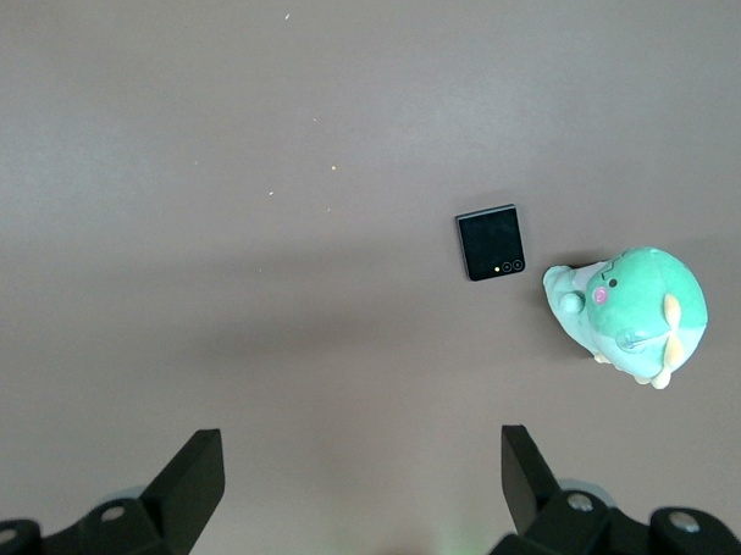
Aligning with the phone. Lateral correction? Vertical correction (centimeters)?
right: 13.3 / up: 3.6
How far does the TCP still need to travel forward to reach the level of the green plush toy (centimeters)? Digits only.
26.0
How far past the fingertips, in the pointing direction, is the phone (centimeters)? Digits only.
41.5
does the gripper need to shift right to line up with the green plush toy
yes
